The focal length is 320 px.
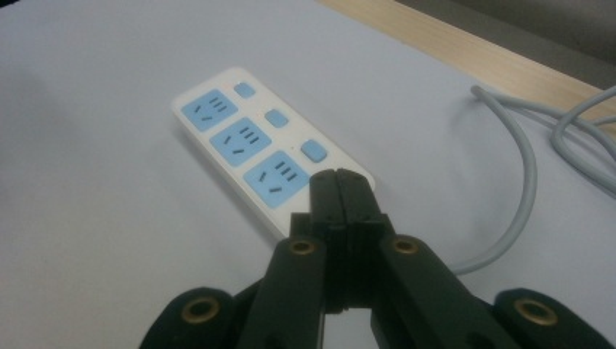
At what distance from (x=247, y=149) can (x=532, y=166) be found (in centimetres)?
19.0

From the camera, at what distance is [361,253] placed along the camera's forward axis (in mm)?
82

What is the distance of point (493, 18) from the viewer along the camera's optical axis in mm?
1399

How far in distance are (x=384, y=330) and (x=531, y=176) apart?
0.605ft

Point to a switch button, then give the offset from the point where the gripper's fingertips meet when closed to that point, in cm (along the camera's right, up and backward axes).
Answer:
(313, 151), offset (-0.5, 2.2, -10.8)

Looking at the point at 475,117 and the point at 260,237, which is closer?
the point at 260,237

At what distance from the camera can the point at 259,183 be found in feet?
0.69

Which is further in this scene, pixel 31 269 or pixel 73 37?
pixel 73 37

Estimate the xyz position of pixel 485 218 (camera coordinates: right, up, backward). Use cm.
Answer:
(12.9, -3.2, -22.7)

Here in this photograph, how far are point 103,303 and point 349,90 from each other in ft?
0.82

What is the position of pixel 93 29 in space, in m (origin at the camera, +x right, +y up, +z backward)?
(-0.237, 0.160, -0.347)

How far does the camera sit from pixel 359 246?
0.268 ft

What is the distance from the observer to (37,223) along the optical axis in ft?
0.74

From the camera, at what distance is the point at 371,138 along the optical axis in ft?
0.87

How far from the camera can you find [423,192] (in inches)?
9.38

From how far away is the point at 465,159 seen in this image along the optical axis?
0.832ft

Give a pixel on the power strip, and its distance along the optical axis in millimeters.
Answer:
[262, 149], 224 millimeters

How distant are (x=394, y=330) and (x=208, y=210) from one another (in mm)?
190

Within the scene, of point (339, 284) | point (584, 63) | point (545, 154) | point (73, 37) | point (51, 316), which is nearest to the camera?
point (339, 284)
